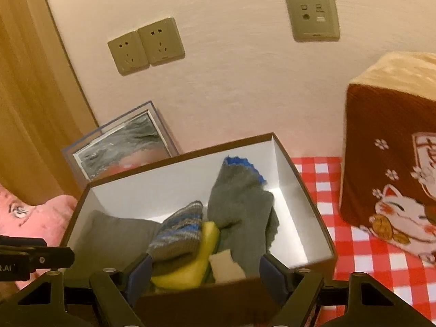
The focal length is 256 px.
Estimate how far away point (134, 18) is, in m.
0.417
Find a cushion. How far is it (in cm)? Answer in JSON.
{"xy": [411, 179], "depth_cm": 22.7}
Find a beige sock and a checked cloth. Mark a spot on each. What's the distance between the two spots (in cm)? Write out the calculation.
Beige sock: at (226, 264), depth ≈ 34.4 cm
Checked cloth: at (377, 268), depth ≈ 28.8 cm
Difference across the image ≈ 21.0 cm
Depth difference = 34.4 − 28.8 = 5.6 cm
Straight-line distance = √(difference across the image² + depth difference²) = √(21.0² + 5.6²) = 21.7 cm
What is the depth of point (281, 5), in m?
0.332
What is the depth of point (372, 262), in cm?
29.7
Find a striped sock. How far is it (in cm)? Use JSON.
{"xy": [179, 234], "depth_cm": 35.1}
